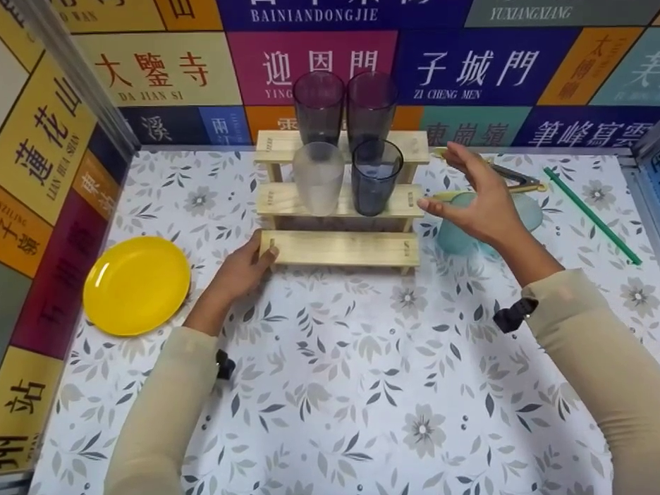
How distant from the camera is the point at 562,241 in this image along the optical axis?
2.541 feet

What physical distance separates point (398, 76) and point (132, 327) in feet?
2.291

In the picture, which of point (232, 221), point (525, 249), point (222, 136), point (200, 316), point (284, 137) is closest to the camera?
point (525, 249)

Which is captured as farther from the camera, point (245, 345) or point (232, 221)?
point (232, 221)

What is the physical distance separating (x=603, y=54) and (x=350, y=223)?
21.88 inches

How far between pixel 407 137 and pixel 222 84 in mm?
399

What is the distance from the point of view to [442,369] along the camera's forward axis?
653 mm

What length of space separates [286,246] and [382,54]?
1.320 feet

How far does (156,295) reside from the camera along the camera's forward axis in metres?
0.671

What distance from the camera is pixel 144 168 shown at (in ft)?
2.812

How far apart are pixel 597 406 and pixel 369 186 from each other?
419 millimetres

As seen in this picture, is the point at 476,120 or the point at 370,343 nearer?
the point at 370,343

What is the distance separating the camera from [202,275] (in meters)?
0.729

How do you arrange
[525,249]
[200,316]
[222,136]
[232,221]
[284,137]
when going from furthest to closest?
[222,136] > [232,221] > [284,137] > [200,316] > [525,249]

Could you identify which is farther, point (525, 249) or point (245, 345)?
point (245, 345)

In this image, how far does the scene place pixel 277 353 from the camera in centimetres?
66.0

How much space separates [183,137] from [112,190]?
0.211 m

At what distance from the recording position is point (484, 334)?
68.4 cm

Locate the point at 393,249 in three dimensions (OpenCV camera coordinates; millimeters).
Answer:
(117, 4, 697)

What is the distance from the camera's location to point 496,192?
1.687 ft

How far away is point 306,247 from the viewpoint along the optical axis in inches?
27.33

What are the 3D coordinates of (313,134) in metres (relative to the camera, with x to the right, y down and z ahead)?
(-0.027, -0.178, 0.593)

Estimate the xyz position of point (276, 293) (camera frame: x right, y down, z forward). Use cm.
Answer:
(-10.4, 8.8, 71.2)
